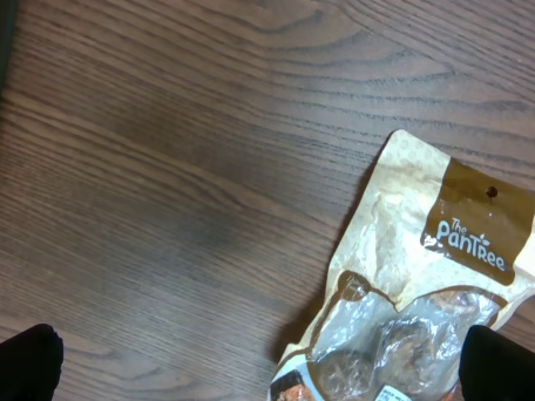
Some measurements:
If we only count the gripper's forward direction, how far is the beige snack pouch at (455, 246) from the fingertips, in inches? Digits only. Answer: 5.5
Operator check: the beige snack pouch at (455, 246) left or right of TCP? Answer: right
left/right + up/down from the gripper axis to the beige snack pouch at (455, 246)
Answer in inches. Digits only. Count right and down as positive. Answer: (5.1, 2.2)
